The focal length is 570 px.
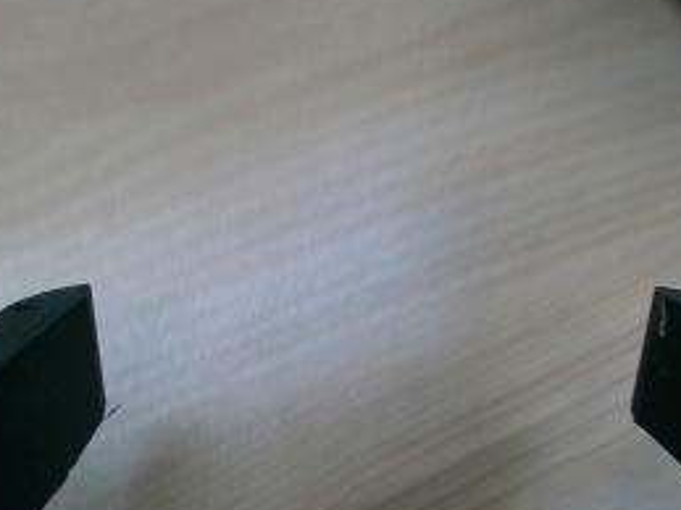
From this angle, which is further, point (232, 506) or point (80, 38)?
point (80, 38)

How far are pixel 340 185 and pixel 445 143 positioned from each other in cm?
3.1

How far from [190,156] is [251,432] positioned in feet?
0.229

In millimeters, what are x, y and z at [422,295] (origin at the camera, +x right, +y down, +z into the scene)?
(18, 9, 130)

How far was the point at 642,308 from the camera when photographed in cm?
13.5

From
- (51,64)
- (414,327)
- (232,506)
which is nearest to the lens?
(232,506)

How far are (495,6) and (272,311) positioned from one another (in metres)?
0.118

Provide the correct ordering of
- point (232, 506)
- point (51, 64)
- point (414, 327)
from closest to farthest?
1. point (232, 506)
2. point (414, 327)
3. point (51, 64)

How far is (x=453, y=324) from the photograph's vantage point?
12.8cm

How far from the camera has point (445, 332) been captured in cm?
12.7

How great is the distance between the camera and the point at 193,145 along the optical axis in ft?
0.471

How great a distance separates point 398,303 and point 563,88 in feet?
0.272

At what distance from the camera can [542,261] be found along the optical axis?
0.451ft

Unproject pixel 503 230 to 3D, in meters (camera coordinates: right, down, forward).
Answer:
(0.039, -0.006, 0.141)

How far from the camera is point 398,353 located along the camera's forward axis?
0.124 meters

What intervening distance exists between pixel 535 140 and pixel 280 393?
0.309 feet

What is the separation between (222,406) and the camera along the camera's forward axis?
0.115 meters

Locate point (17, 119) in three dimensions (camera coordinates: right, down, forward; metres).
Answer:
(-0.083, -0.035, 0.143)

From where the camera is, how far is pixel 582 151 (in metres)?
0.154

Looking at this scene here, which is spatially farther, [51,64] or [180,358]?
[51,64]

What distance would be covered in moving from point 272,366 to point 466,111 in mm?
87

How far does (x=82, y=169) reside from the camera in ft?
0.451

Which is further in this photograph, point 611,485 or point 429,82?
point 429,82
